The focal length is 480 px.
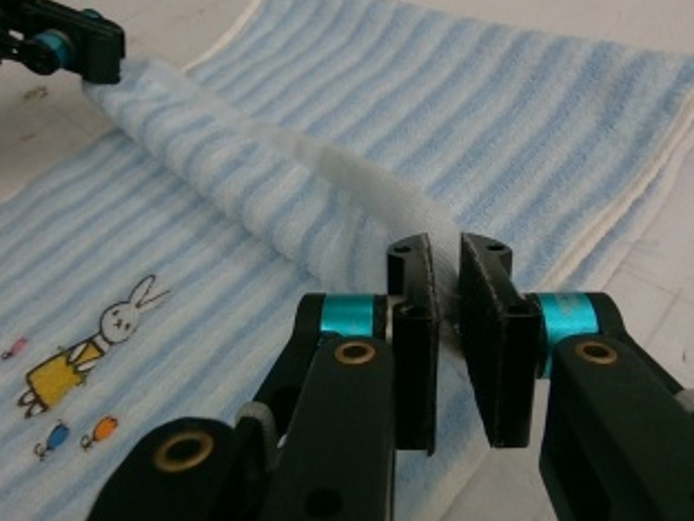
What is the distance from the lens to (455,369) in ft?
0.443

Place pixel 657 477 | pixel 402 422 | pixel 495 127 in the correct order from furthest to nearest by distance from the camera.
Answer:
1. pixel 495 127
2. pixel 402 422
3. pixel 657 477

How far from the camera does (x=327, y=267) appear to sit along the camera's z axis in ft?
0.561

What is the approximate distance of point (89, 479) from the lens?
0.503 feet

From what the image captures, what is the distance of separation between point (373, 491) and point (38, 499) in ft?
0.501

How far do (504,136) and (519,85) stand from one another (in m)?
0.038

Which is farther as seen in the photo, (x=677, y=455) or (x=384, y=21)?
(x=384, y=21)

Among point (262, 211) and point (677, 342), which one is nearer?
point (677, 342)

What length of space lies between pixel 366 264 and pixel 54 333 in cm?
12.6

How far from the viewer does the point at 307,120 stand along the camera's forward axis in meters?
0.244

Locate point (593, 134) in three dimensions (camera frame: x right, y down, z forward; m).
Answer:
(0.102, -0.052, 0.190)

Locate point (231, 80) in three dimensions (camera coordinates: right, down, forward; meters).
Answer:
(-0.066, -0.105, 0.288)

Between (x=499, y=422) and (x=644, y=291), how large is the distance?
95mm

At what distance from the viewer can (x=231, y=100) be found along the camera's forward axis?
27.4 centimetres

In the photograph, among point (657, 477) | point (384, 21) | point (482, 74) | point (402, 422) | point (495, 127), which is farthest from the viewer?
point (384, 21)

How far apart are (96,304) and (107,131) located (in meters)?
0.128

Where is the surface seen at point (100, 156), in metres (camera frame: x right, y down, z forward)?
(-0.130, -0.055, 0.268)

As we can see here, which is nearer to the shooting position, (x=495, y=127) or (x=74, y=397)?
(x=74, y=397)

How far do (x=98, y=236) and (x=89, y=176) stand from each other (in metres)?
0.050

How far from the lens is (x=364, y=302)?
0.280ft

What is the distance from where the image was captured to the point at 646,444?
0.049 meters

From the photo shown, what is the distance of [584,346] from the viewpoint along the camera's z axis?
2.61 inches

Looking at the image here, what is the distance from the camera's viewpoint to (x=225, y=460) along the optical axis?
0.054 meters
